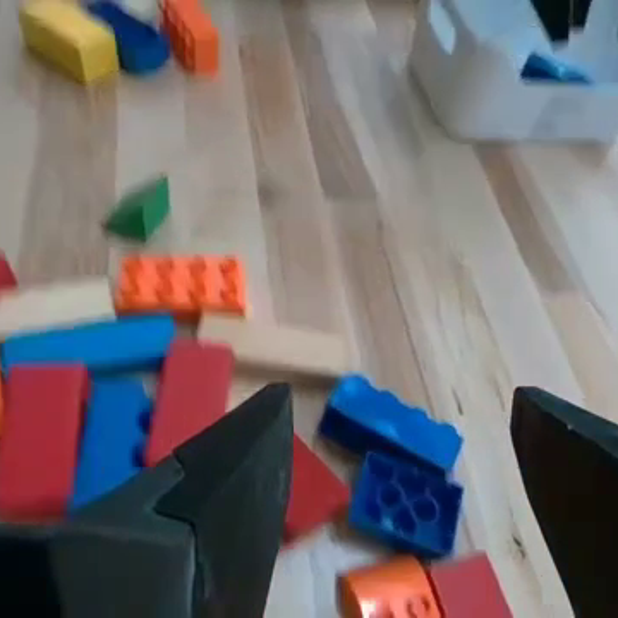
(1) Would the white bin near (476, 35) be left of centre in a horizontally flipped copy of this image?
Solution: Yes.
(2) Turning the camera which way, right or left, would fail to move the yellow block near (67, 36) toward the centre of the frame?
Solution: Right.
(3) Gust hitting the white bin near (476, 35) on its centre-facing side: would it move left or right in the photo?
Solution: Right.
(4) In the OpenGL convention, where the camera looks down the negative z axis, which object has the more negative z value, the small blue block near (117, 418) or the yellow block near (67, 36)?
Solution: The yellow block.
